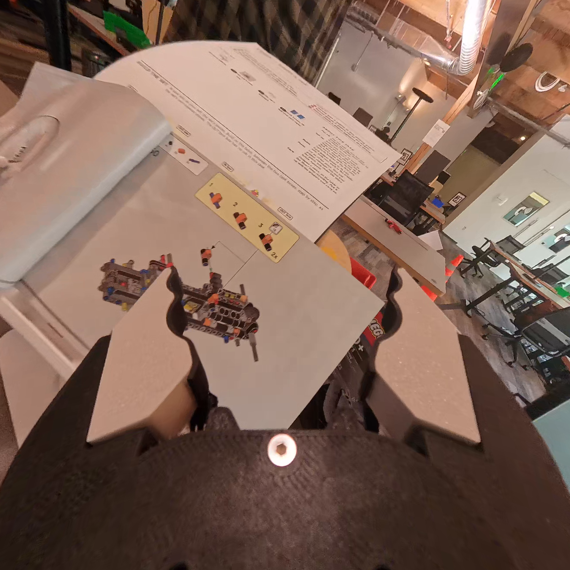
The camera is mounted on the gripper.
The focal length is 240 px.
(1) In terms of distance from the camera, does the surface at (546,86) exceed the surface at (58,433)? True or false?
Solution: true
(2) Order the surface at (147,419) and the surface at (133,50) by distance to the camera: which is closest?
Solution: the surface at (147,419)
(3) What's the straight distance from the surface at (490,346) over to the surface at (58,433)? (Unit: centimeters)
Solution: 415.4 centimeters
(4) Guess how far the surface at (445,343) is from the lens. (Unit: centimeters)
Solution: 8.0 centimeters
